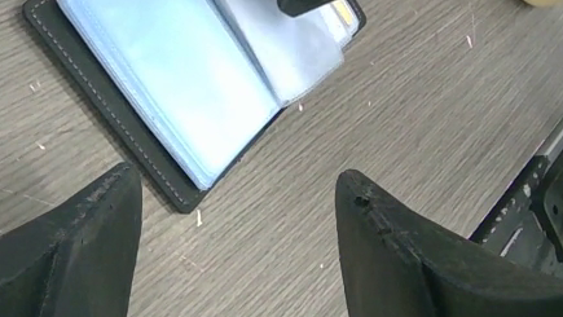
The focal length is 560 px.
In a vertically flipped version of this photo, is the card holder at (69, 49) on the right or left?
left

If this image were projected onto a see-through screen, is the card holder at (69, 49) on the right or left for viewers behind the screen?
right

